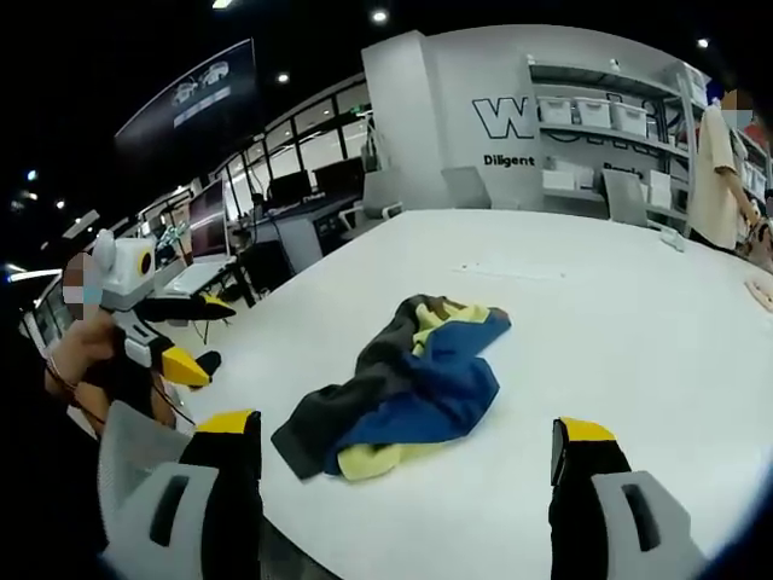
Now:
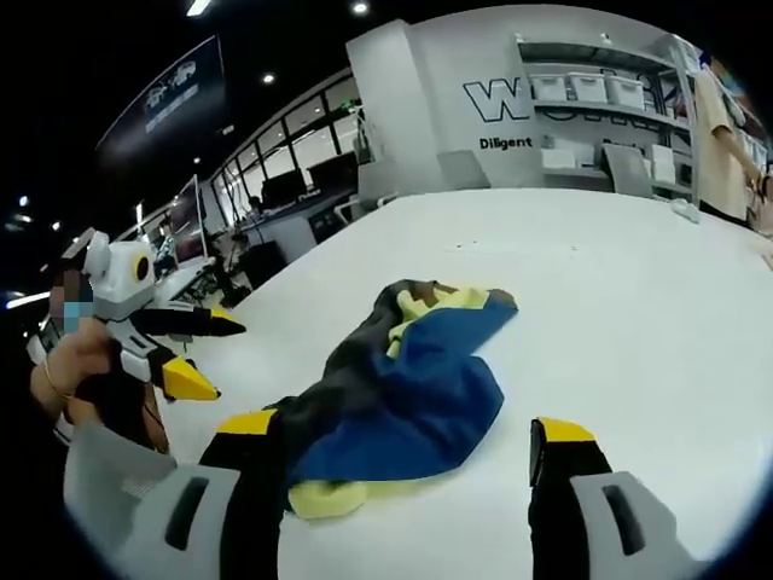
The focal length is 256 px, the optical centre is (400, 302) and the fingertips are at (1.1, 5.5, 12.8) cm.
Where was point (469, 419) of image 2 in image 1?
[476, 401]
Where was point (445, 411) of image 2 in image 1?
[459, 395]
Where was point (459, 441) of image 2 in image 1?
[468, 416]
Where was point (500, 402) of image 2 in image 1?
[496, 389]
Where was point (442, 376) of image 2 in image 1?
[457, 371]
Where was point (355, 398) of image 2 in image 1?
[391, 385]
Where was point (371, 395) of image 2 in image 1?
[404, 383]
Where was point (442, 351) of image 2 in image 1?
[455, 352]
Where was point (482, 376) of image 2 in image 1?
[484, 371]
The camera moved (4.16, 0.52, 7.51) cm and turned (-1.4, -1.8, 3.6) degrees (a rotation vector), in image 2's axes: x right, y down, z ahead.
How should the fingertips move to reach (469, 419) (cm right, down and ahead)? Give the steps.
Match in image 1: (476, 401)
Lens distortion: small
Without the rotation = (476, 401) rotated by (1.4, 1.8, -3.6) degrees = (490, 390)
Shift in y = 390 − 419 = -29 px
Pixels from centre = 390 − 302 = 88 px
Depth = (focal length × move down − pixels from centre × move ahead) / shift = (256 × 0.52 − 88 × 7.51) / (-29) = (133.12 − 660.88) / (-29) = -527.76 / (-29) = 18.2 cm
Right of the camera ≈ 5.4 cm
Down from the camera ≈ 9.2 cm
From the fingertips = (right, down, depth) − fingertips = (5.4, 9.2, 18.2) − (1.1, 5.5, 12.8) = (4.3, 3.7, 5.4) cm
Is that point where the fingertips would close? no
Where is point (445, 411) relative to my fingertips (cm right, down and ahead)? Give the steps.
Match in image 1: (459, 395)
Lens distortion: small
Without the rotation = (459, 395) rotated by (1.4, 1.8, -3.6) degrees = (473, 385)
Shift in x = 473 − 445 = 28 px
Pixels from centre = 473 − 400 = 73 px
Depth = (focal length × move right − pixels from centre × move ahead) / shift = (256 × 4.16 − 73 × 7.51) / 28 = (1064.96 − 548.23) / 28 = 516.73 / 28 = 18.5 cm
Right of the camera ≈ 3.4 cm
Down from the camera ≈ 8.5 cm
From the fingertips = (right, down, depth) − fingertips = (3.4, 8.5, 18.5) − (1.1, 5.5, 12.8) = (2.3, 3.0, 5.7) cm
Is that point where the fingertips would close? no
